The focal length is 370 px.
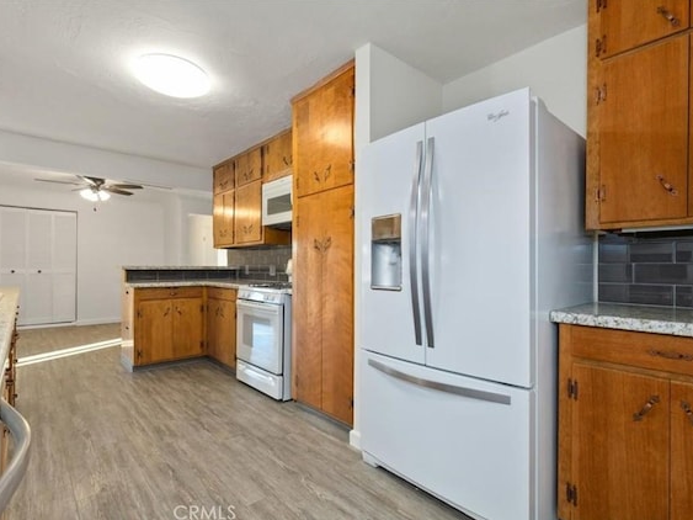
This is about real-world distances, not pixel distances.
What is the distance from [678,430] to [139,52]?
10.9 feet

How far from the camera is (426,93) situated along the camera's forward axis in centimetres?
272

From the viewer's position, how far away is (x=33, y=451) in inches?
89.6

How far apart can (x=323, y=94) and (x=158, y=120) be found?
178 cm

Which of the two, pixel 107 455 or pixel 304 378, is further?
pixel 304 378

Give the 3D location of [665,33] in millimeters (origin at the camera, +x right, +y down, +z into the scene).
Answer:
(1310, -928, 1515)

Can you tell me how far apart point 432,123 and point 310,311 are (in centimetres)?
160

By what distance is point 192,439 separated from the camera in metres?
2.40

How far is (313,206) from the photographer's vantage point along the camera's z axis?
277 centimetres

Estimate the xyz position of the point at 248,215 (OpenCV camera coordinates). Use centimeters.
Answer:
(-115, -53, 433)

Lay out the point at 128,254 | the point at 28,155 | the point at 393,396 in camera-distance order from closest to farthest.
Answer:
the point at 393,396 → the point at 28,155 → the point at 128,254

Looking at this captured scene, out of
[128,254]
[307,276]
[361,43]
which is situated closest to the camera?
[361,43]

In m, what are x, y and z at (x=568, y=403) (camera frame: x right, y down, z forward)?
(0.92, 0.60, 1.53)

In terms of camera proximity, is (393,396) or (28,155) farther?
(28,155)

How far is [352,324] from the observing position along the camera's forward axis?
7.99 ft

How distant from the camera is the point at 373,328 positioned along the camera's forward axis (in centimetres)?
203

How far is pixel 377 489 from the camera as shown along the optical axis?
1.86m

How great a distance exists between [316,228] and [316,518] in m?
1.76

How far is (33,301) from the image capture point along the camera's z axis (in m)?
6.33

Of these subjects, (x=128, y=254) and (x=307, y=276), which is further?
(x=128, y=254)

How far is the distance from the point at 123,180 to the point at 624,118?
4985 millimetres

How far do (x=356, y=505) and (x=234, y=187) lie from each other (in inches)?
152

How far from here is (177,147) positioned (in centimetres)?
431
